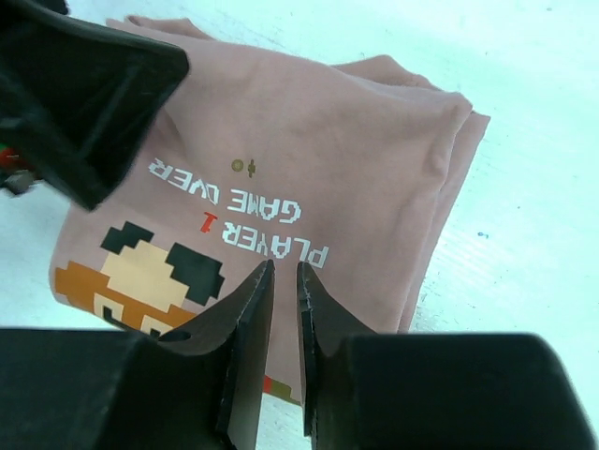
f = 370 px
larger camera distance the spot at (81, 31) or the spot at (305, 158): the spot at (305, 158)
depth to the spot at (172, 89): 0.167 m
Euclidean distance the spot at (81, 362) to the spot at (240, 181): 0.193 m
